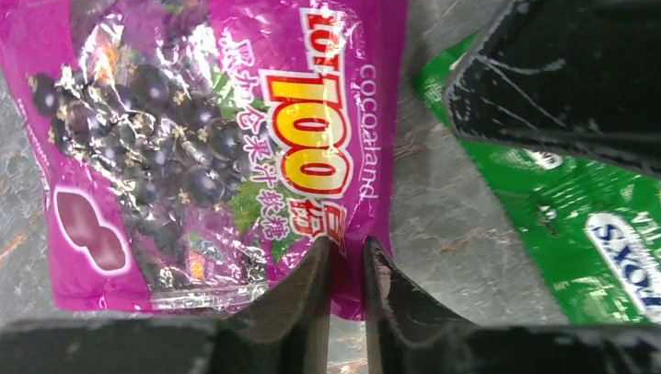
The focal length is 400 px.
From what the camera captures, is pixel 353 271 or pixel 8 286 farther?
pixel 8 286

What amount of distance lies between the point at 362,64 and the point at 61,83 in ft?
0.347

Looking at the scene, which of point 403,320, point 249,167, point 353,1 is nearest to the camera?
point 403,320

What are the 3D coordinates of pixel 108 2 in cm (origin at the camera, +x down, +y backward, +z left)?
(-6.1, -13.6, 7.3)

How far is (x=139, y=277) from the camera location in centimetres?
15.9

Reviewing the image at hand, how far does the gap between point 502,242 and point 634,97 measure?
4.69 inches

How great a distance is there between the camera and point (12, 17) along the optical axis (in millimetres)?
148

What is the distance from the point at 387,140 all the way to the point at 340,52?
0.034 metres

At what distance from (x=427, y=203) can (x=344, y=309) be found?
6.1 centimetres

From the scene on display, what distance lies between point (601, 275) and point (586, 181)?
0.036 meters

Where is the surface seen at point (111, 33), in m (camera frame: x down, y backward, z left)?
(-0.051, -0.137, 0.073)

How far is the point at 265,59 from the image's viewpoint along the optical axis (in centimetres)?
12.8

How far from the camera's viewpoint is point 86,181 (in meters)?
0.152

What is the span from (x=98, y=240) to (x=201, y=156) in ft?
0.184

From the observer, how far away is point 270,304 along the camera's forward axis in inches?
3.38

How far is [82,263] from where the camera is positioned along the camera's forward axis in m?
0.162

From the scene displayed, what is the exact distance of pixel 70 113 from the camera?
0.146 m

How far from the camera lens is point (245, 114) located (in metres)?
0.135

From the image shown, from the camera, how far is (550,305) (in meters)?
0.159

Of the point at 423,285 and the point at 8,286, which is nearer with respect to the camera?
the point at 423,285

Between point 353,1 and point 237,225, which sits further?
point 237,225

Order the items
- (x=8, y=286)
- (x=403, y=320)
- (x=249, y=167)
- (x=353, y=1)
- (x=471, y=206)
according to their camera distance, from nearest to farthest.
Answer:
(x=403, y=320) → (x=353, y=1) → (x=249, y=167) → (x=471, y=206) → (x=8, y=286)

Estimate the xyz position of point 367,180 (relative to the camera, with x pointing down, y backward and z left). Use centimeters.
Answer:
(-0.2, -13.3, -1.3)
